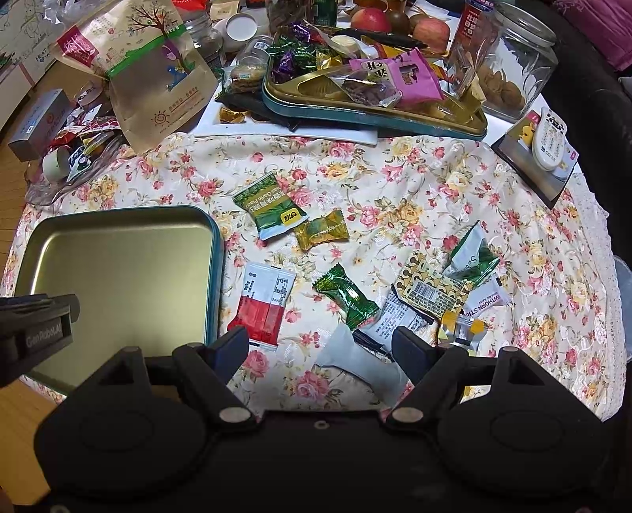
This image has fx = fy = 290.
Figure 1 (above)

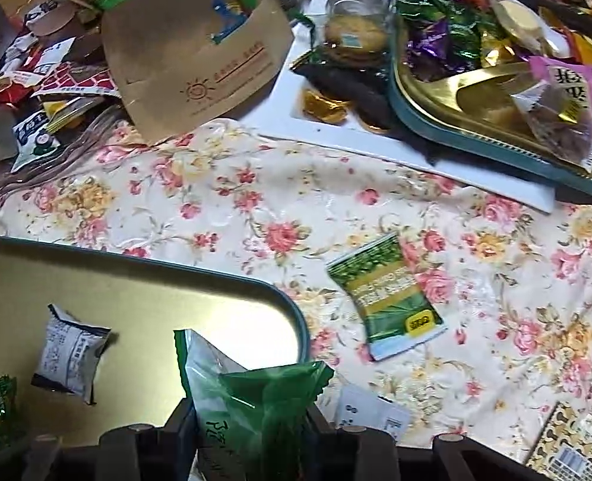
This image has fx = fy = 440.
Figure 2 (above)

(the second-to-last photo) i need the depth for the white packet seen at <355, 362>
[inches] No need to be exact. 10 in
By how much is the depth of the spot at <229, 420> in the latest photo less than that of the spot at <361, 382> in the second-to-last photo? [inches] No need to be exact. 5 in
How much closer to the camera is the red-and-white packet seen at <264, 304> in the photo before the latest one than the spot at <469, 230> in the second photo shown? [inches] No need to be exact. 2 in
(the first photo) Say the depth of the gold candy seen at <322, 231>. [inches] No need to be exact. 11 in
